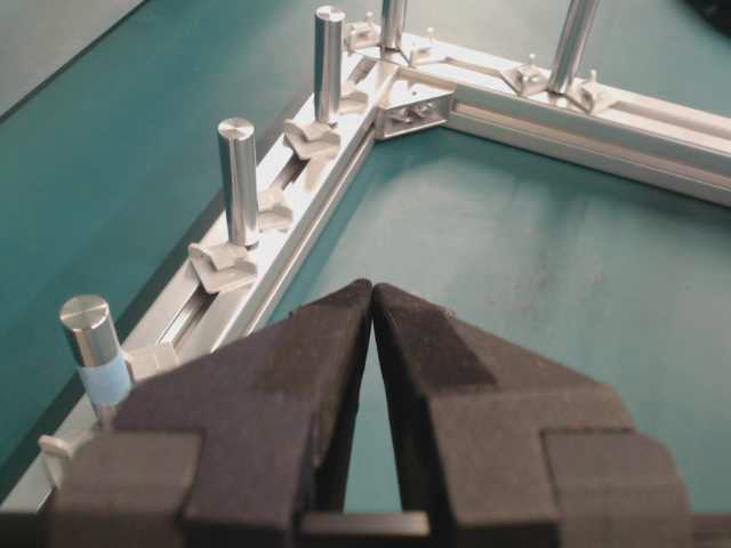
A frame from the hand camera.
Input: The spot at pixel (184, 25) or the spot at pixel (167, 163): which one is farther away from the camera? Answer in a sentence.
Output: The spot at pixel (184, 25) is the more distant one.
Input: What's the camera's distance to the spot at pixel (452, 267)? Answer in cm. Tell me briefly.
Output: Roughly 31.1 cm from the viewpoint.
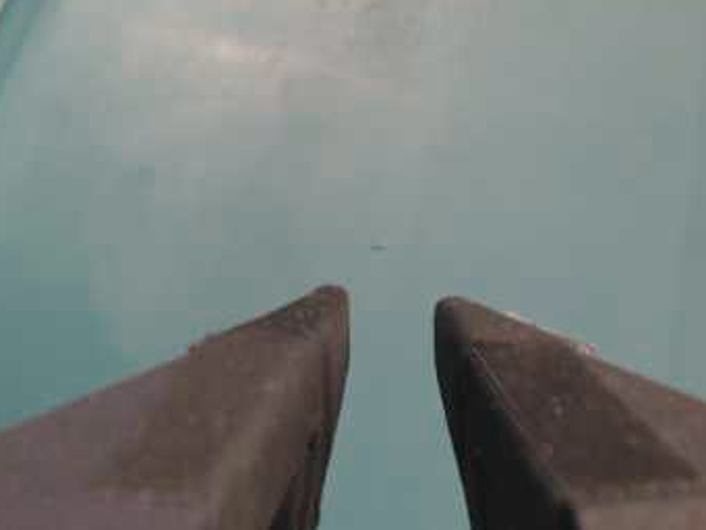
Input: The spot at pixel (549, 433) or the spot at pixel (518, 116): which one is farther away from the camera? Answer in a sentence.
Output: The spot at pixel (518, 116) is the more distant one.
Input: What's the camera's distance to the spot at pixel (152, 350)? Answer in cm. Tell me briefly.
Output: Roughly 29.4 cm from the viewpoint.
